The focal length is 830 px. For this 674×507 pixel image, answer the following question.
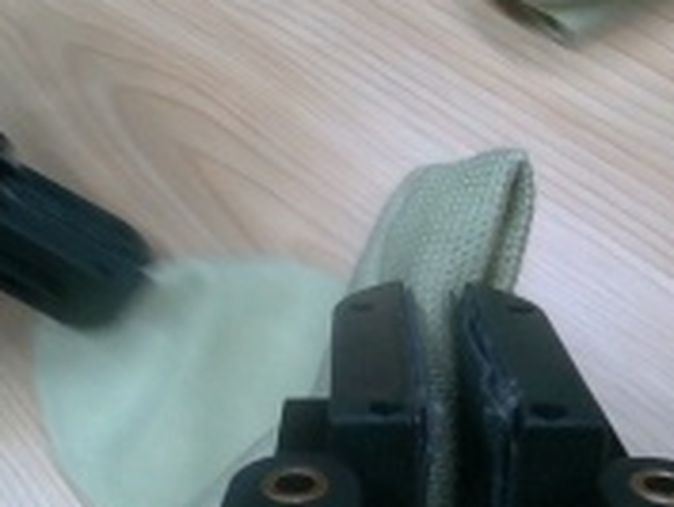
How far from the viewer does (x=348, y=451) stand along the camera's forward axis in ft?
0.244

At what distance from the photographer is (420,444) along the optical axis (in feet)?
0.244

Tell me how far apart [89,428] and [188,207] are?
0.221 ft

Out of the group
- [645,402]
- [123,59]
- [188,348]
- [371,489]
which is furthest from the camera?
[123,59]

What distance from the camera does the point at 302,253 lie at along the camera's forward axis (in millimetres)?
218

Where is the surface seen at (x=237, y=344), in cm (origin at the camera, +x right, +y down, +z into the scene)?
(-2.4, 2.2, 20.1)

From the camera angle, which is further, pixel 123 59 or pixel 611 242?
pixel 123 59

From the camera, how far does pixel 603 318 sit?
196 millimetres

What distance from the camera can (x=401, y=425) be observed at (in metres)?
0.074

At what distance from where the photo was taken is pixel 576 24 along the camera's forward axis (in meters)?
0.239

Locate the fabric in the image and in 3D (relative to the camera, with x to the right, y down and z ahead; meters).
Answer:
(466, 245), at (0.016, -0.001, 0.101)

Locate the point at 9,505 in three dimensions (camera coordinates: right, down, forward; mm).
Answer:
(-76, 59, 189)

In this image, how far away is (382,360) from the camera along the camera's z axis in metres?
0.084

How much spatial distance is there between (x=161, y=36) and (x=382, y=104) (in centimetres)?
8.1

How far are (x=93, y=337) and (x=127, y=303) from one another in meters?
0.012

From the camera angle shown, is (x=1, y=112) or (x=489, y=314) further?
(x=1, y=112)

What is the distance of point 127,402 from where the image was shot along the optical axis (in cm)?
20.0

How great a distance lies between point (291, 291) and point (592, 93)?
0.104m
